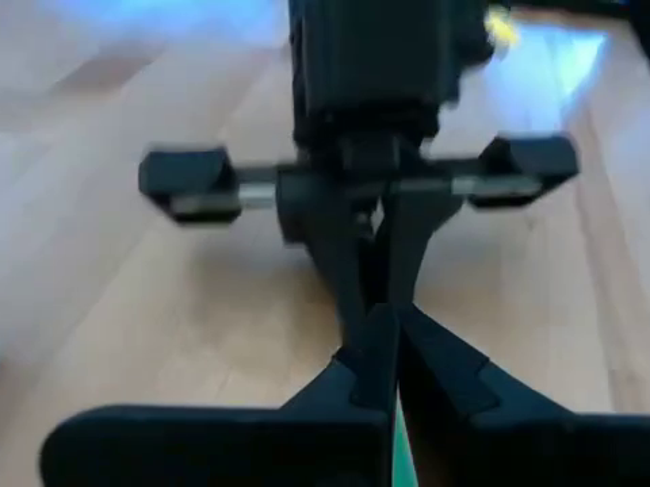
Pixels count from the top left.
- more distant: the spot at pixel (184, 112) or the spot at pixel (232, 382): the spot at pixel (184, 112)
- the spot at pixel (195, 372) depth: 7.2 inches
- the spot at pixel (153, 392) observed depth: 6.9 inches
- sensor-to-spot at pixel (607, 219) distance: 9.8 inches
